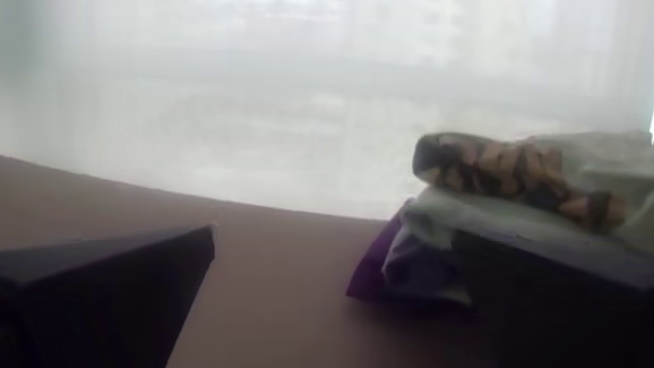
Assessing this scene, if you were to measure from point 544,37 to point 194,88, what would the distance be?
2.164 ft

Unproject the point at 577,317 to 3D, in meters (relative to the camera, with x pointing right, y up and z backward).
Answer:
(0.043, -0.025, -0.055)

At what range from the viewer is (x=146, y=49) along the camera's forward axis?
67.2cm

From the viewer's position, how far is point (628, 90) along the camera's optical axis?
575mm

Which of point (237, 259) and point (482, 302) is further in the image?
point (237, 259)

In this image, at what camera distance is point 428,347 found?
339 mm

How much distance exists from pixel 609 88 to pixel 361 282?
1.987 ft

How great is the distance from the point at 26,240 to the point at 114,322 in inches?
19.45

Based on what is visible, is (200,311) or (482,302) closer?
(482,302)

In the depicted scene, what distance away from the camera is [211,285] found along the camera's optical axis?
39.7cm

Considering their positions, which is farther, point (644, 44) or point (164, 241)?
point (644, 44)

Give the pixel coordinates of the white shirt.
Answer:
[617, 168]

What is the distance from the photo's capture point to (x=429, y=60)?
63.9cm

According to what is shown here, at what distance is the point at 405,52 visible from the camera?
0.64 meters

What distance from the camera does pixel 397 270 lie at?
31.6 centimetres

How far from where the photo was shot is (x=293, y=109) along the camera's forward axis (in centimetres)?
70.2

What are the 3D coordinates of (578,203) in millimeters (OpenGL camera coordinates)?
(189, -20, -250)

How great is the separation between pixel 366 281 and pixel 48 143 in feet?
2.81
